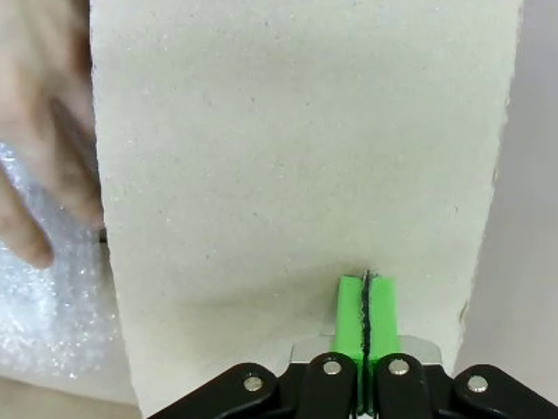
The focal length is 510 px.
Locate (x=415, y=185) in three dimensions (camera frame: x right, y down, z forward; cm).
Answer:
(3.5, -0.6, 12.7)

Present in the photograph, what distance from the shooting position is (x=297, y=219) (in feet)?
0.43

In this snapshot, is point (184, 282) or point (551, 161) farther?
point (551, 161)

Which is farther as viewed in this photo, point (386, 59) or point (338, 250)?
point (338, 250)

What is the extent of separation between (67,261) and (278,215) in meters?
0.18

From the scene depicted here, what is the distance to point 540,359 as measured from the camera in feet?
0.89

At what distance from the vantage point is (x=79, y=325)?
0.940ft

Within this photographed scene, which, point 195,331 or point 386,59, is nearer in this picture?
point 386,59

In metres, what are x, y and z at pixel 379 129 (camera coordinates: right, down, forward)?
(0.024, -0.019, 0.121)

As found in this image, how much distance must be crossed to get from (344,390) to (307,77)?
0.230ft

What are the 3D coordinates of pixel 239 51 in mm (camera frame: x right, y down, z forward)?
(-10, -37, 115)

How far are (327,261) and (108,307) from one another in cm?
18.3

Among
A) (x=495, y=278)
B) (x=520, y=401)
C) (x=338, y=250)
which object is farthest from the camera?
(x=495, y=278)

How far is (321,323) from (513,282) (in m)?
0.15

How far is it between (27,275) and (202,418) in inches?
8.78

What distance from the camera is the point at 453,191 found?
0.416 ft

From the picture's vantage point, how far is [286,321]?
0.482 ft

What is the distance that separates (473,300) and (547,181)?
75 mm

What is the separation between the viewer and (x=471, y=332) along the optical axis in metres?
0.27

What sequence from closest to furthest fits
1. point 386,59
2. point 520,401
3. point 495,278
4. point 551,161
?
point 520,401
point 386,59
point 551,161
point 495,278

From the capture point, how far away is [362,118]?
12.0cm

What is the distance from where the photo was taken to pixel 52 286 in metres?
0.28

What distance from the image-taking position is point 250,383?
0.337 ft
